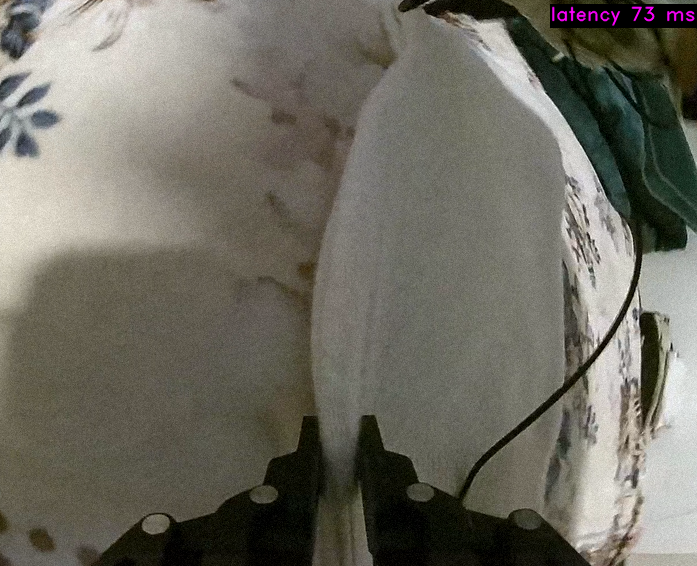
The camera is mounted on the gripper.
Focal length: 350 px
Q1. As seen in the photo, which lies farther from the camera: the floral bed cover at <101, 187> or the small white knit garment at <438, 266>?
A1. The small white knit garment is the farther one.

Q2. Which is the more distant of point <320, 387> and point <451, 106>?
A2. Point <451, 106>, by depth.

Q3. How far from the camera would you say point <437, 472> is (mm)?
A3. 156mm from the camera.

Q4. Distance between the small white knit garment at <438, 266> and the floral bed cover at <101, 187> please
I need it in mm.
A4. Around 159mm.

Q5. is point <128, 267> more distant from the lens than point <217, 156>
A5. No

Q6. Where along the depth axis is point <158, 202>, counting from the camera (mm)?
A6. The depth is 115mm.

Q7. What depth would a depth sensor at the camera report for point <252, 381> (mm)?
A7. 121mm or so.

